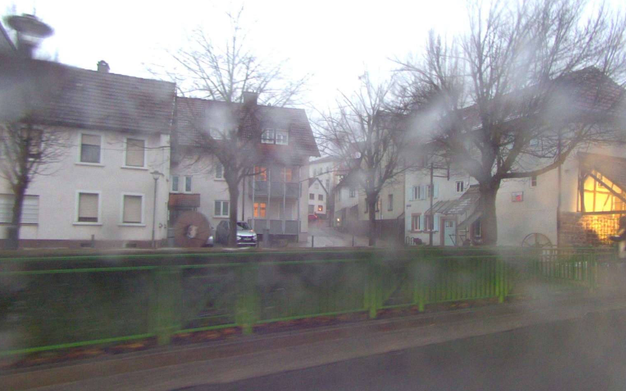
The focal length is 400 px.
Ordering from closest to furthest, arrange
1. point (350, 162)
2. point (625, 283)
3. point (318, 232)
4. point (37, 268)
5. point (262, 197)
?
point (37, 268), point (318, 232), point (625, 283), point (350, 162), point (262, 197)

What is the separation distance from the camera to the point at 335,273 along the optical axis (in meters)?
5.66

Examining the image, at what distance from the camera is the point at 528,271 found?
803 cm

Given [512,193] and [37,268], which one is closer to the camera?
[37,268]

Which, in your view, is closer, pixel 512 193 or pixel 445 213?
pixel 512 193

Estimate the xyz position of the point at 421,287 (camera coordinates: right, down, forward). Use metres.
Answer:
(1.76, 1.44, 6.60)

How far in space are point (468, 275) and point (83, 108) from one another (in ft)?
67.4

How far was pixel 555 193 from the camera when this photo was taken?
21307 mm

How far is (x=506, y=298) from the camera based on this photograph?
24.7 feet

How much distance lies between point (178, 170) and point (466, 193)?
1979cm

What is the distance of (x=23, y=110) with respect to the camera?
41.3 ft

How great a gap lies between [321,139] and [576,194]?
45.2 ft

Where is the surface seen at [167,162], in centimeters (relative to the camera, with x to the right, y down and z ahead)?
(-1002, -213, 2737)

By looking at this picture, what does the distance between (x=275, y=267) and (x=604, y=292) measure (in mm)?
7496

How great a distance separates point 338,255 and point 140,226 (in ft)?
59.6

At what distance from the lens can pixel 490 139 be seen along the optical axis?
11497mm

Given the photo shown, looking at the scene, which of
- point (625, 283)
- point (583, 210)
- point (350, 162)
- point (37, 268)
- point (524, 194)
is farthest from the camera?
point (524, 194)

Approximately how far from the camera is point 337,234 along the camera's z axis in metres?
6.07

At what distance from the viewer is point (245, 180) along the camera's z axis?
30641mm

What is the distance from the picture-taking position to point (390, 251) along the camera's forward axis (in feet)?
20.8

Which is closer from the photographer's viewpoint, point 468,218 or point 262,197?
point 468,218

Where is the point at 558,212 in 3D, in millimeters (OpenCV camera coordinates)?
(12364, 876, 20984)

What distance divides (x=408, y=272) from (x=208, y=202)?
986 inches
